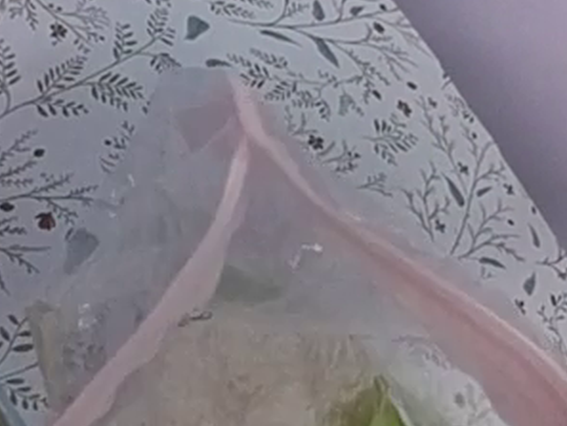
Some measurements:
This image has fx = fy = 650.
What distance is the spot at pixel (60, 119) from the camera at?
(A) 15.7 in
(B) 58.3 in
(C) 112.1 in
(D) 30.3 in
(A) 15.7 in
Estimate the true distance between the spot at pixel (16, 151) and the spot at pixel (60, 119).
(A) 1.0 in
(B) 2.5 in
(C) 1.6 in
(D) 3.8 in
(C) 1.6 in
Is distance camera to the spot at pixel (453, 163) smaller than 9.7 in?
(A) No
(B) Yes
(A) No
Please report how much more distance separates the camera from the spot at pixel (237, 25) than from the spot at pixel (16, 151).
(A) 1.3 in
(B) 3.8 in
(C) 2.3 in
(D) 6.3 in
(D) 6.3 in
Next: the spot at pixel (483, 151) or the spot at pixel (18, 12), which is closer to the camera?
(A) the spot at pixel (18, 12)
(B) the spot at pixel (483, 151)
(A) the spot at pixel (18, 12)
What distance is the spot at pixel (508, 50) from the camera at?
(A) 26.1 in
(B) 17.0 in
(A) 26.1 in
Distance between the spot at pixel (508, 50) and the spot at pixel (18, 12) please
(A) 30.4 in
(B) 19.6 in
(B) 19.6 in
